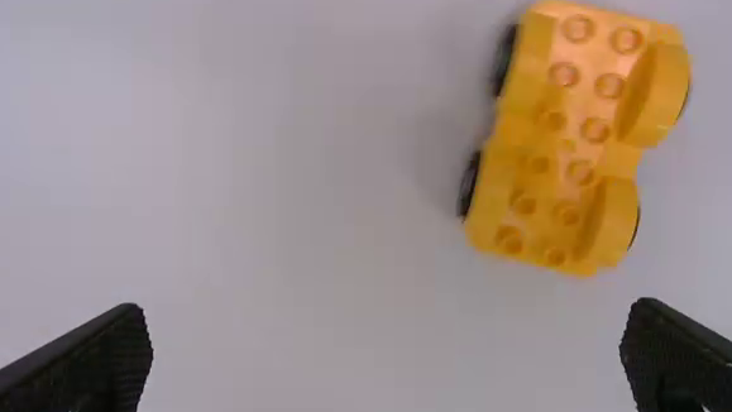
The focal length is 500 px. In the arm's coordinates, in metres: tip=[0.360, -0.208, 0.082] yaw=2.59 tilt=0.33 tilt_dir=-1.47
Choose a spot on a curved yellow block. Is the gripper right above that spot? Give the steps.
Curved yellow block: at (594, 91)
Spot straight below the gripper: (443, 183)
Error right in the image ≈ 0.052 m
Error up in the image ≈ 0.040 m
Image right, in the arm's axes = (cos(yaw), sin(yaw)) = (cos(2.59), sin(2.59)) = (-0.852, 0.524)
Image up, in the arm's axes = (-sin(yaw), cos(yaw)) = (-0.524, -0.852)
Move = error right * image right + error up * image up = 0.052 * (-0.852, 0.524) + 0.040 * (-0.524, -0.852) = (-0.065, -0.007) m
Goal = tip + move = (0.360, -0.208) + (-0.065, -0.007) = (0.295, -0.215) m
Distance to move = sqrt((-0.065)^2 + (-0.007)^2) = 0.065 m
Lined up (within 0.02 m)? 0.065 >= 0.02, so no
